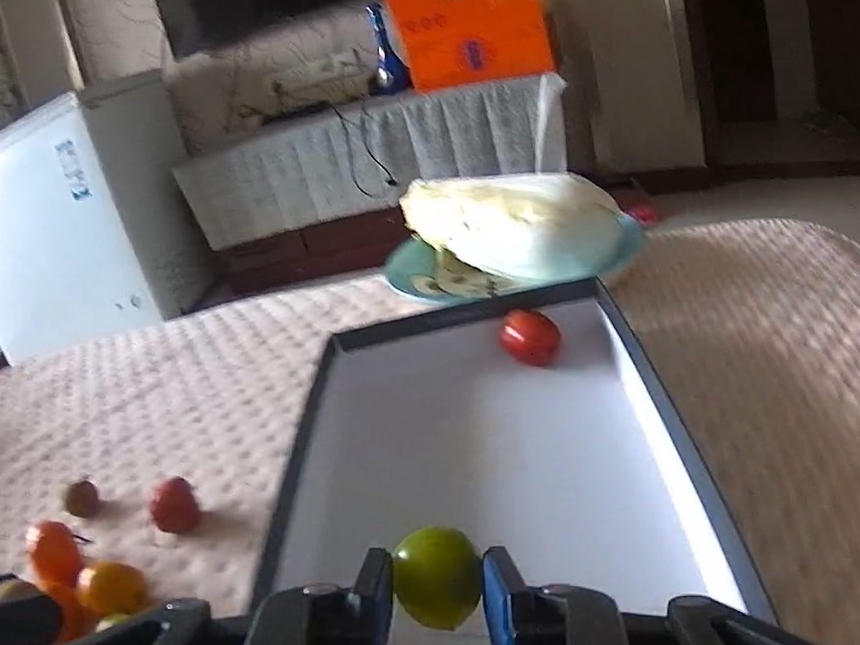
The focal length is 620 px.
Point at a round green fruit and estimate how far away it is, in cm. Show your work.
Pixel: (438, 587)
Edges: (437, 526), (437, 629)
Size in the image = 629 - 526 = 103 px
True size ≈ 2.5 cm
Distance from the camera = focal length × true size / size in the image = 620 × 2.5 / 103 = 15.0 cm
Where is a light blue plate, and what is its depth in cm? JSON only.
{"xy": [415, 271], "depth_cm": 50.3}
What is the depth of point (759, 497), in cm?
24.7
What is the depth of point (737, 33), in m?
2.463
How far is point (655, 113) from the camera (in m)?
1.825
